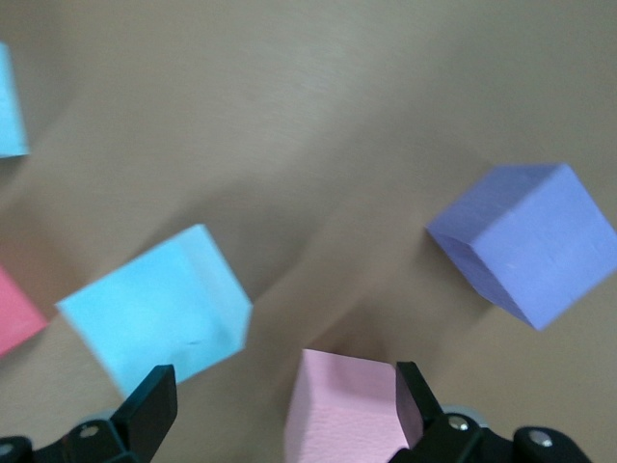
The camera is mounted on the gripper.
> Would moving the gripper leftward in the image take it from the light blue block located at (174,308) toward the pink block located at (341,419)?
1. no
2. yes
1
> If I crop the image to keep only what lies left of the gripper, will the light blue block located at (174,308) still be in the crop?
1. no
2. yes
2
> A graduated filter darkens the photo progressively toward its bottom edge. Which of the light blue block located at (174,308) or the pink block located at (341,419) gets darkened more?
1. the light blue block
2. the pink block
2
